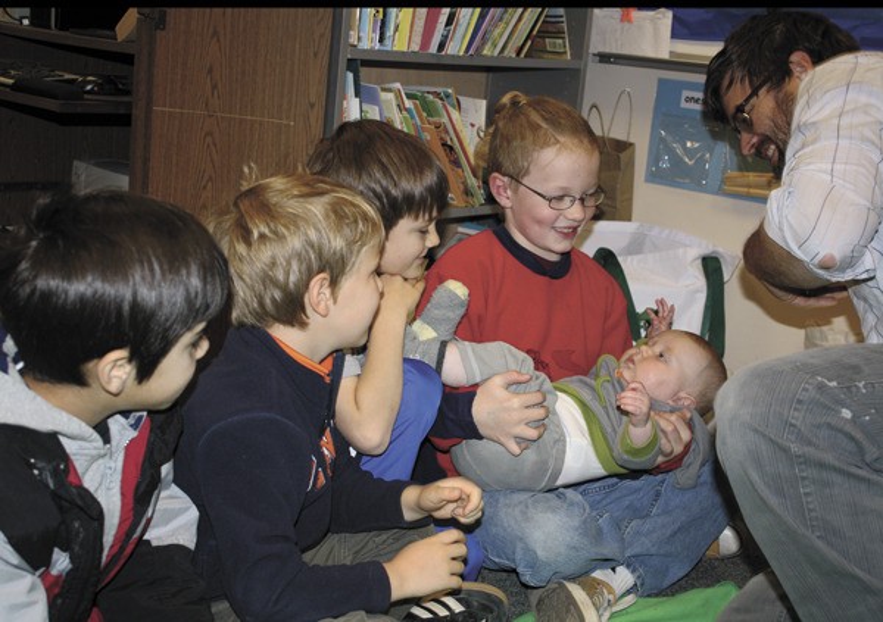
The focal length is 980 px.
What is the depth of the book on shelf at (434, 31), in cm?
286.7
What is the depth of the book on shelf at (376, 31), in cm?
270.3
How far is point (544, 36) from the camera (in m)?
3.355
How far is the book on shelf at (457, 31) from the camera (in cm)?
295.9
